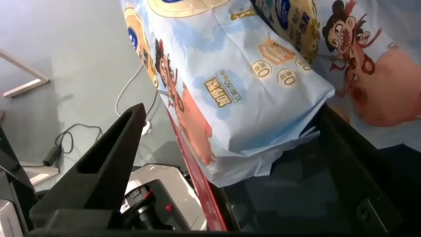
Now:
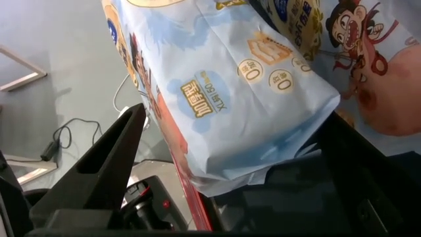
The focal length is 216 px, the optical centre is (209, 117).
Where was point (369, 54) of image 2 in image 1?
[359, 56]
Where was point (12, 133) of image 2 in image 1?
[14, 139]
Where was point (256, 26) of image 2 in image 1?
[264, 33]
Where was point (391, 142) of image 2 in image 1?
[381, 133]
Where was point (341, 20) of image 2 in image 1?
[335, 28]
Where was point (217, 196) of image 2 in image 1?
[227, 187]
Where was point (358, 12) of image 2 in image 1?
[349, 21]
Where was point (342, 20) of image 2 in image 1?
[336, 28]
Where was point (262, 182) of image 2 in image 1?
[268, 174]
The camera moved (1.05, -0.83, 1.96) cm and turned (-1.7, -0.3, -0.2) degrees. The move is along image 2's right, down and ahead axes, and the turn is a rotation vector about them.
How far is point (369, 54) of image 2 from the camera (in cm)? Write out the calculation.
In image 1: (359, 56)
Lens distortion: small
Without the rotation = (359, 56) rotated by (1.7, 0.3, 0.2) degrees = (362, 49)
Parallax in x = 362 - 369 = -7 px, too small to triangulate
Depth by eye ≈ 11.4 cm
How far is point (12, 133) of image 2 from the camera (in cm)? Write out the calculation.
In image 1: (14, 139)
Lens distortion: small
Without the rotation = (14, 139) rotated by (1.7, 0.3, 0.2) degrees = (16, 132)
Parallax in x = 16 - 12 = 4 px, too small to triangulate
Depth by eye ≈ 148.3 cm
